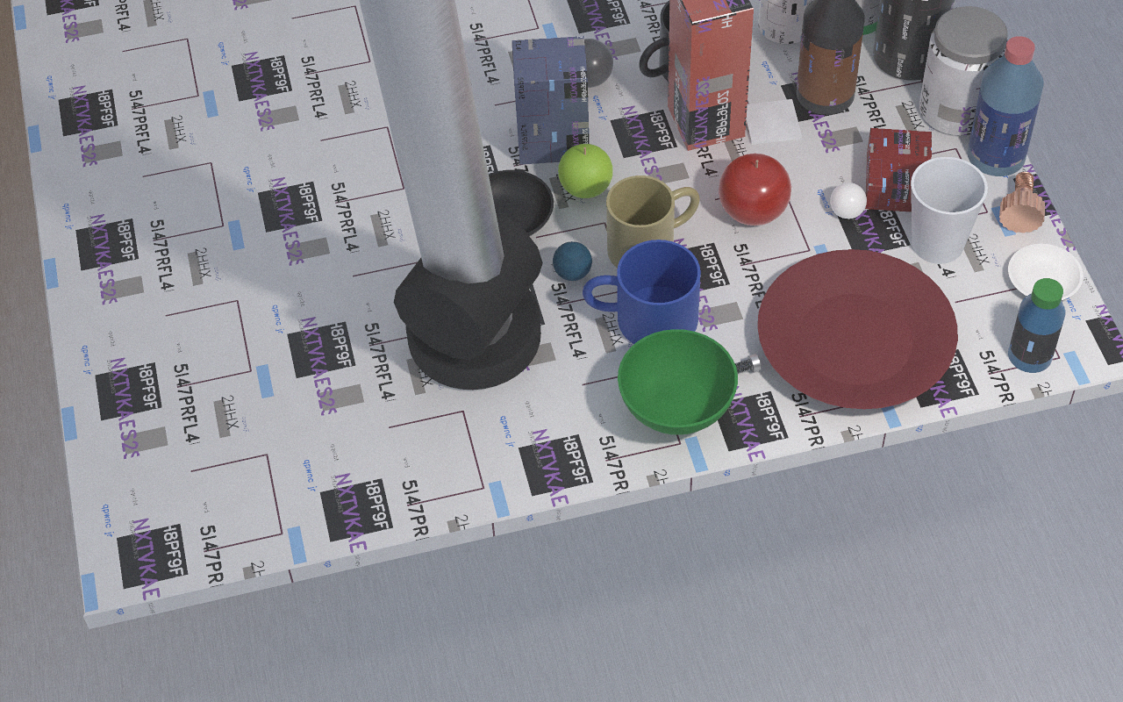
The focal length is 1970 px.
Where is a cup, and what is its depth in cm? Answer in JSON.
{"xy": [945, 207], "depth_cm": 215.4}
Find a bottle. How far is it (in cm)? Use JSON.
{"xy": [1006, 111], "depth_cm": 213.1}
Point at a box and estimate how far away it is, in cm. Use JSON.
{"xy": [894, 167], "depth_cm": 217.6}
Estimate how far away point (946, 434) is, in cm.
275.8
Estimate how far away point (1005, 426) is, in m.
2.76
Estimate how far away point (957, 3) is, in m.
3.26
